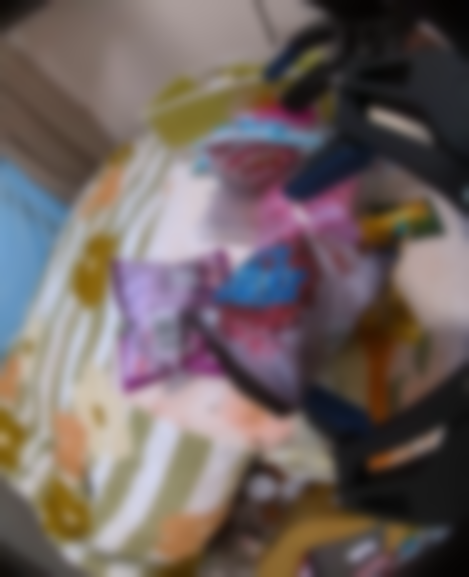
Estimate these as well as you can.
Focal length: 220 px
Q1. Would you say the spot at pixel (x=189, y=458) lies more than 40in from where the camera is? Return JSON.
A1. {"result": false}

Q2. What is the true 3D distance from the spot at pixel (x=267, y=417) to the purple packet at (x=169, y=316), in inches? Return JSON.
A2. {"result_in": 4.7}

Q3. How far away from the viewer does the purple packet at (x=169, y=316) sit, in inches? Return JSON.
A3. {"result_in": 6.5}

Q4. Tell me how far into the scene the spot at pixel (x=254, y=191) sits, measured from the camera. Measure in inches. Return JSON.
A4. {"result_in": 8.9}

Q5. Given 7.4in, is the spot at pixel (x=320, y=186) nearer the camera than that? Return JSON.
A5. {"result": true}

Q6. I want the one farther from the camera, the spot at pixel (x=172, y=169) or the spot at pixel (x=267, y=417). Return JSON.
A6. {"result": "spot at pixel (x=172, y=169)"}

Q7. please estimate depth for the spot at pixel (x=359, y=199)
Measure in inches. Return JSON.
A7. {"result_in": 7.4}

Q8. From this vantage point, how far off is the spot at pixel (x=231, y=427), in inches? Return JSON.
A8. {"result_in": 6.9}

